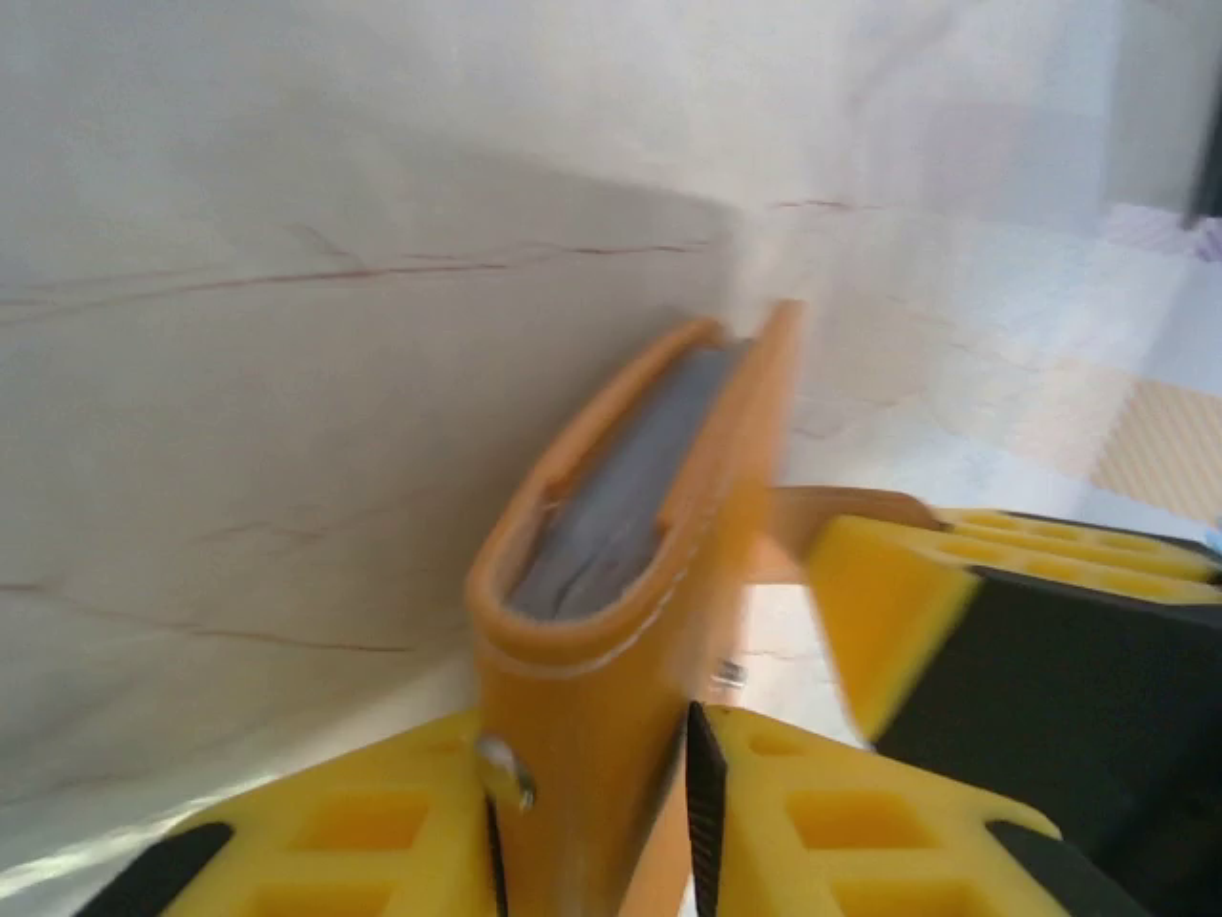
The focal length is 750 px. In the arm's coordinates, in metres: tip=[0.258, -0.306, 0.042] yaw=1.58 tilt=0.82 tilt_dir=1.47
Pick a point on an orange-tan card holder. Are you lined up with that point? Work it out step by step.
Orange-tan card holder: pixel (631, 575)
Spot straight below the gripper: (606, 744)
Gap right in the picture ≈ -0.001 m
Gap up in the picture ≈ 0.030 m
Picture right, in the arm's axes = (cos(yaw), sin(yaw)) = (cos(1.58), sin(1.58)) = (-0.009, 1.000)
Picture up, in the arm's axes = (-sin(yaw), cos(yaw)) = (-1.000, -0.009)
Move = gap right × picture right + gap up × picture up = -0.001 × (-0.009, 1.000) + 0.030 × (-1.000, -0.009) = (-0.030, -0.001) m
New position = tip + move = (0.258, -0.306) + (-0.030, -0.001) = (0.228, -0.307) m
Length of the move = √((-0.030)² + (-0.001)²) = 0.030 m
Lined up (within 0.02 m)? 0.030 ≥ 0.02, so no
